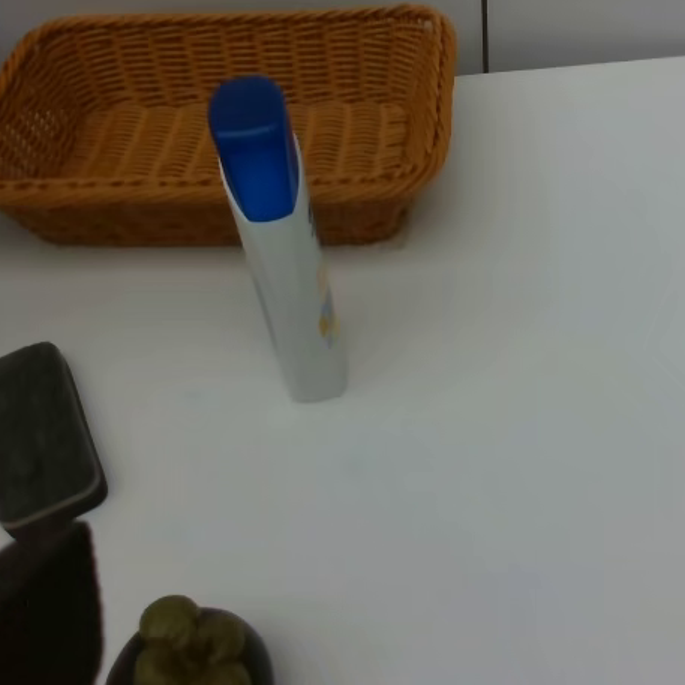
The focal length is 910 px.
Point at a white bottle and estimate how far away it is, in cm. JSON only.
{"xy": [281, 237], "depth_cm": 37.9}
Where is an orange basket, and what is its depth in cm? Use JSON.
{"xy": [188, 147], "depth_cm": 62.1}
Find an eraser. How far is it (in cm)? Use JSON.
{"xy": [33, 435], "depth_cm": 44.3}
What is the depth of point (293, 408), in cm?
46.7
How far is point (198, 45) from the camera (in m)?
0.631
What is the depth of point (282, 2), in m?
0.672
